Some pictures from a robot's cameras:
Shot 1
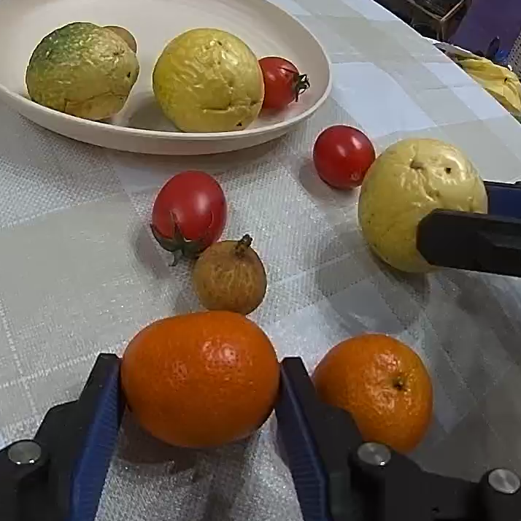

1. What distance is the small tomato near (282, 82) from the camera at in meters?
0.211 metres
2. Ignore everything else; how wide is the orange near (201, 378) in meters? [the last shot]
0.039 metres
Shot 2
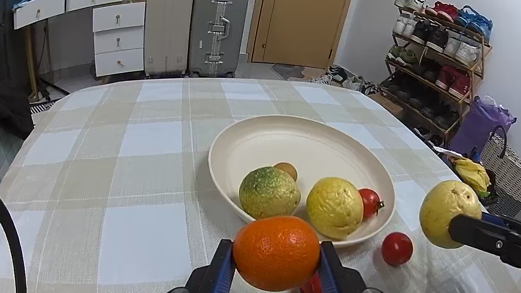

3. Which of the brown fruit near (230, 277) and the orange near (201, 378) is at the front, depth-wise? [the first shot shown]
The orange
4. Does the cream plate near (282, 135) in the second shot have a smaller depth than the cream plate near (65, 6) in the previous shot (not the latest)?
No
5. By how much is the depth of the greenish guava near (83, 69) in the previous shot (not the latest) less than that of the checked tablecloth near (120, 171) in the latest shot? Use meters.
0.062 metres
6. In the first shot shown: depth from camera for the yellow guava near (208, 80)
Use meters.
0.170 metres
